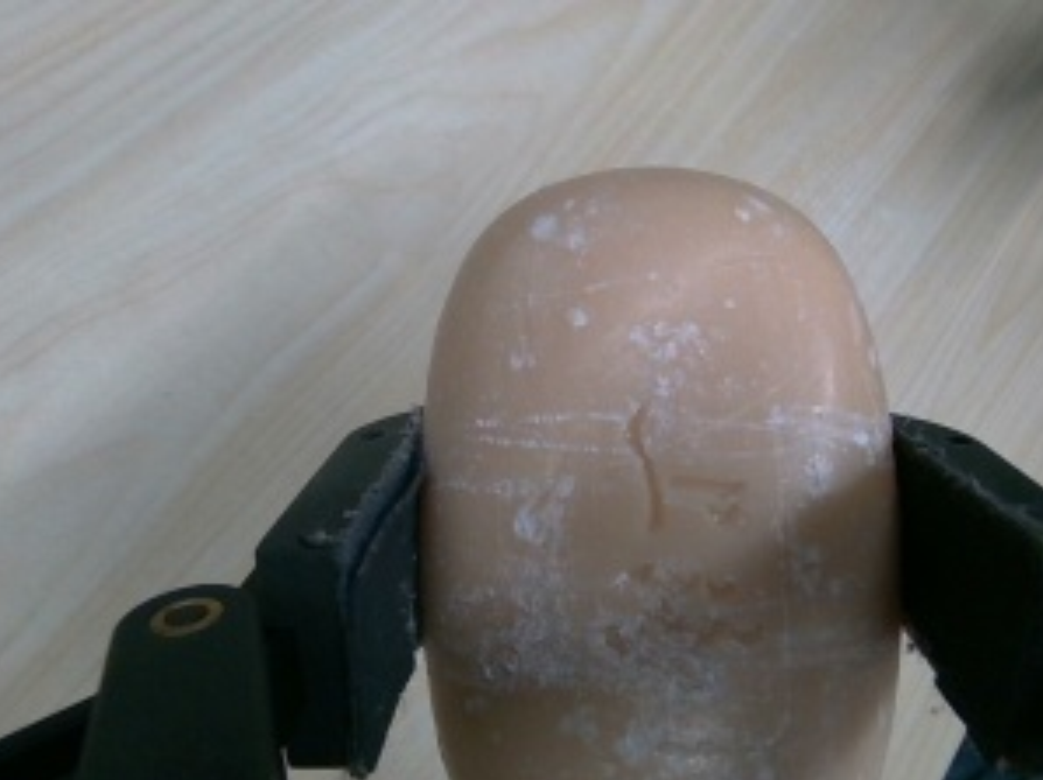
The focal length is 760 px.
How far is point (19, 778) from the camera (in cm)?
6.2
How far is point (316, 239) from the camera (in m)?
0.196
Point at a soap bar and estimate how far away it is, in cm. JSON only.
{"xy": [656, 526], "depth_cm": 8.0}
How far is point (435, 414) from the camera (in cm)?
8.9
